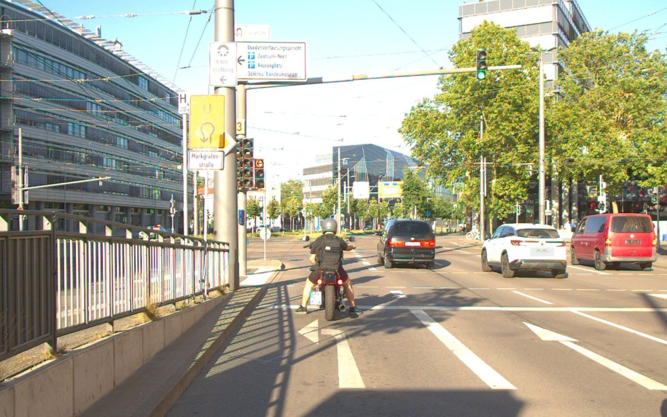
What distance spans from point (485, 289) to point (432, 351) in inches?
339

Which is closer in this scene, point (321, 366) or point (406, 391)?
point (406, 391)

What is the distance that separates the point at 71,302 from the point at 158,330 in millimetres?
2318

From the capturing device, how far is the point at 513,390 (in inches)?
260

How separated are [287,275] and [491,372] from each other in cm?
1359

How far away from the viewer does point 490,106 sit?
68532mm

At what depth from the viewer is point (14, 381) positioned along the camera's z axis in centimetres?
412

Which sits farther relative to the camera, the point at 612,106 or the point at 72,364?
the point at 612,106

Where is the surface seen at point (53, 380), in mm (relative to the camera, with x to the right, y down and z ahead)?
(-1765, 1033, 4475)

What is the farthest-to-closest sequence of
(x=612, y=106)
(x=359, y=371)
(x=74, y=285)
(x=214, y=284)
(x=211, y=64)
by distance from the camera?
(x=612, y=106)
(x=211, y=64)
(x=214, y=284)
(x=359, y=371)
(x=74, y=285)

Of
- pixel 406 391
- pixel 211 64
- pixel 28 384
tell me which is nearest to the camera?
pixel 28 384

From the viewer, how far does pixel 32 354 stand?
4.70m

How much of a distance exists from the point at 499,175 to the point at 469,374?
67.7 meters

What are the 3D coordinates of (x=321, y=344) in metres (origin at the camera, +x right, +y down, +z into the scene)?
(-0.15, 1.65, 9.02)

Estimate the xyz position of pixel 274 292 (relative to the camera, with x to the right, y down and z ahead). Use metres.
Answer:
(-1.30, 1.75, 15.52)

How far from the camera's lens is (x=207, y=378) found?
22.5ft

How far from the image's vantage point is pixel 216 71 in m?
15.3

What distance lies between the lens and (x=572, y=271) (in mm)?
23927

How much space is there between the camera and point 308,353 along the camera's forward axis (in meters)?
8.33

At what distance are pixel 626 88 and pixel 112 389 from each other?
69.2 metres

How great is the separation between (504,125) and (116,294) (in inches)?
2499

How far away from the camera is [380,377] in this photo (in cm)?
706

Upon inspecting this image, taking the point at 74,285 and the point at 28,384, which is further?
the point at 74,285
